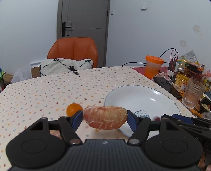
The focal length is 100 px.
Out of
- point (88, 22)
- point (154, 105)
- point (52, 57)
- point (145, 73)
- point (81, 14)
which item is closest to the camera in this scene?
point (154, 105)

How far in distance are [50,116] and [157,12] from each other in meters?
1.16

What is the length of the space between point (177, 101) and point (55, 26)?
5.554 ft

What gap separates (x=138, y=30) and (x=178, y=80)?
90.8cm

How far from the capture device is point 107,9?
1414mm

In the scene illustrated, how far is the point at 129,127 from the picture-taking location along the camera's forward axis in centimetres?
20.4

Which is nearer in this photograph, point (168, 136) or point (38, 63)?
point (168, 136)

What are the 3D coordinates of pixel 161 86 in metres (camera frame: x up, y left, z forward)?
(-0.002, -0.241, 0.383)

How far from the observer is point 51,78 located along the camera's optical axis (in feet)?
1.33

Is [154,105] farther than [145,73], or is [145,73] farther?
[145,73]

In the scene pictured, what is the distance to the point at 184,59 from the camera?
529mm

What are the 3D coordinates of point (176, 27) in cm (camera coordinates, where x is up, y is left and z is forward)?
(51.3, -61.4, 60.2)

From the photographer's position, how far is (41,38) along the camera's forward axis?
1197mm

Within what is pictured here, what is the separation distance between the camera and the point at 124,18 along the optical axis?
1.18 metres

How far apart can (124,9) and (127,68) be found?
1.13m

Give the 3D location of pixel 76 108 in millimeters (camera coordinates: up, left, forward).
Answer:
(-52, 65, 215)

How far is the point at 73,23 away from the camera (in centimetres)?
132.3

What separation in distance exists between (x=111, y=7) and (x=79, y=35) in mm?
770

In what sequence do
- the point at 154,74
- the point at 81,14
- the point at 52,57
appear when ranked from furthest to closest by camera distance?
the point at 81,14 > the point at 52,57 > the point at 154,74

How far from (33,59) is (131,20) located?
1.56m

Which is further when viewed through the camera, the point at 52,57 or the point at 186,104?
the point at 52,57

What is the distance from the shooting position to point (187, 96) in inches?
11.21

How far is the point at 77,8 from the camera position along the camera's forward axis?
3.972ft
